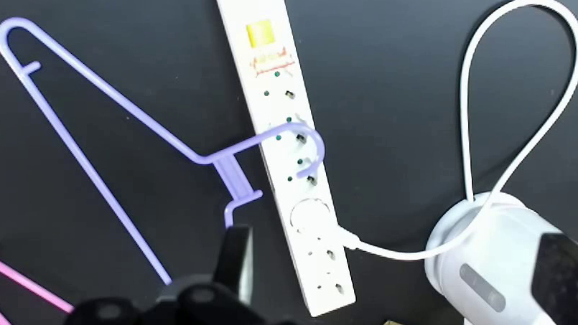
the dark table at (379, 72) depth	508 mm
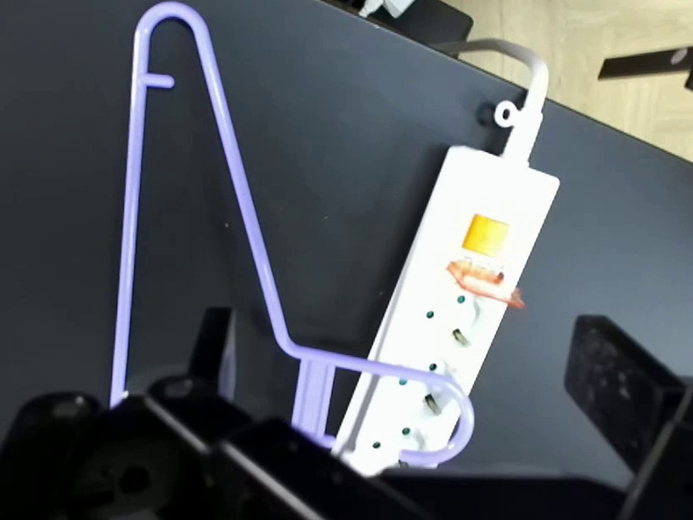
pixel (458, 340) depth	356 mm
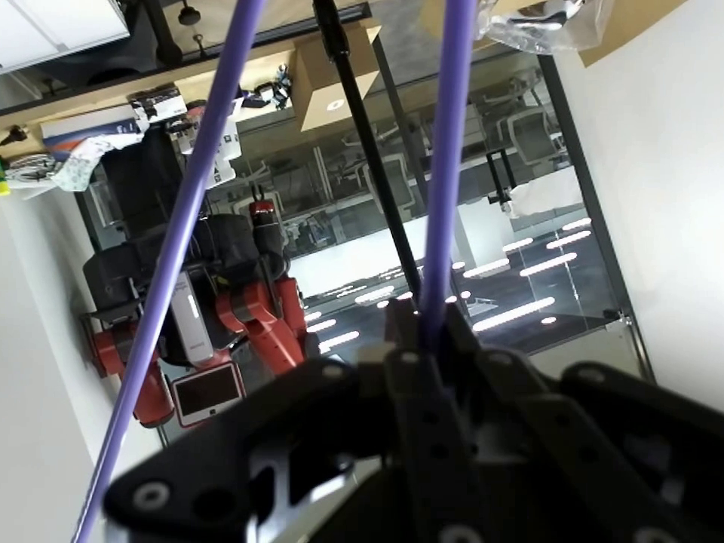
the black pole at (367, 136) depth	732 mm
